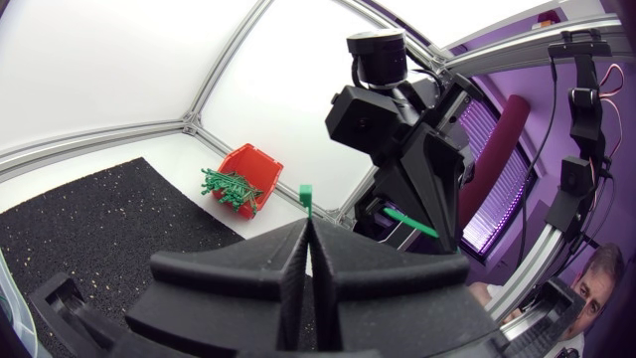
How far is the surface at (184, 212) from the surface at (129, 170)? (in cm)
Approximately 16.6 cm.
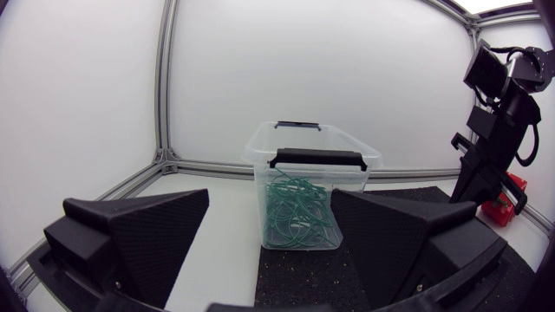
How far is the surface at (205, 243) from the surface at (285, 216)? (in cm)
Approximately 16.6 cm.
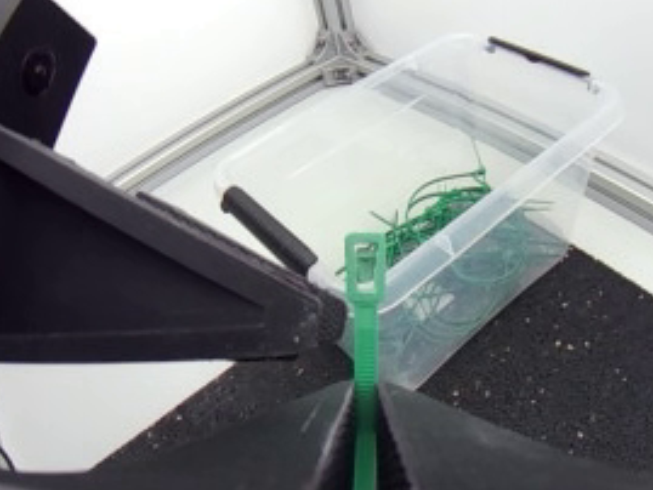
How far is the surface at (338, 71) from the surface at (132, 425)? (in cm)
Approximately 59.6 cm.
